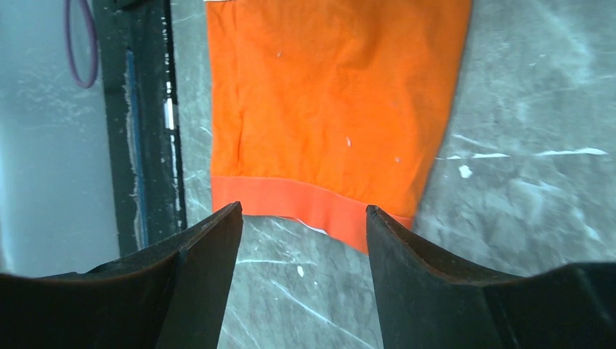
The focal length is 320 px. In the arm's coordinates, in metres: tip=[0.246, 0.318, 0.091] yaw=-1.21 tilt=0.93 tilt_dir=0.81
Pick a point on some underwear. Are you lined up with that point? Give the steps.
Underwear: at (334, 69)
Going straight down, the gripper lands at: (354, 197)
Offset right in the image ≈ -0.015 m
Offset up in the image ≈ 0.083 m
Image right, in the arm's axes = (cos(yaw), sin(yaw)) = (cos(-1.21), sin(-1.21)) = (0.353, -0.936)
Image up, in the arm's axes = (-sin(yaw), cos(yaw)) = (0.936, 0.353)
Move = offset right × image right + offset up × image up = -0.015 × (0.353, -0.936) + 0.083 × (0.936, 0.353) = (0.072, 0.043) m
Target = tip + move = (0.246, 0.318) + (0.072, 0.043) = (0.318, 0.361) m
Distance to move = √(0.072² + 0.043²) = 0.084 m
Lined up (within 0.02 m)? 0.084 ≥ 0.02, so no
